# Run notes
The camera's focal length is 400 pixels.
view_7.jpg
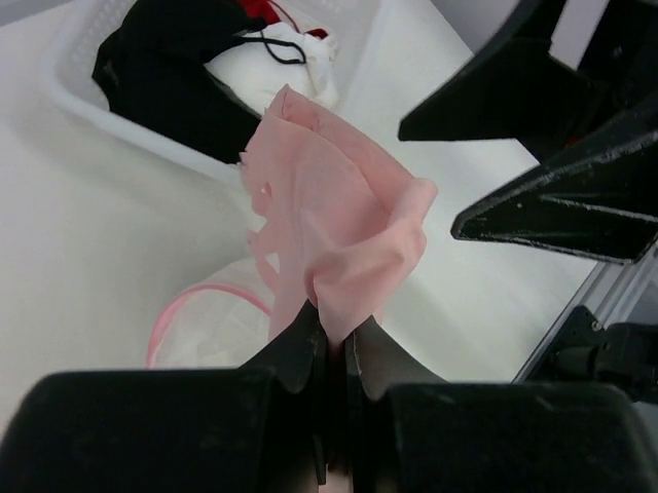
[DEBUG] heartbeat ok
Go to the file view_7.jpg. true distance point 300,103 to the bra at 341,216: 0.068m
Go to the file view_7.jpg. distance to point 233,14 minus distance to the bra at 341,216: 0.287m
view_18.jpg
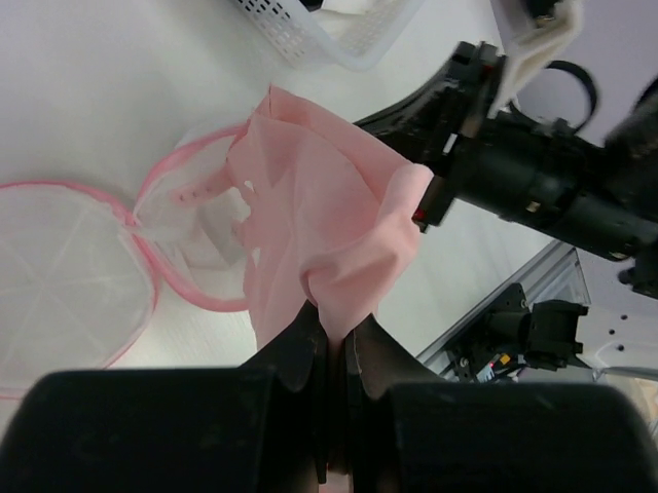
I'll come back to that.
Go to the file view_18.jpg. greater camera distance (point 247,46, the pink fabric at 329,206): point 247,46
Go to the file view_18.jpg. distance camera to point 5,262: 0.297m
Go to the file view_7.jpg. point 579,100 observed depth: 0.203m
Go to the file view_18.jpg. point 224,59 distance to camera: 0.404m
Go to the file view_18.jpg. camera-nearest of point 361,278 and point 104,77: point 361,278
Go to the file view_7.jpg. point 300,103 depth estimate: 0.162m
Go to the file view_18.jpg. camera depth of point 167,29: 0.373m
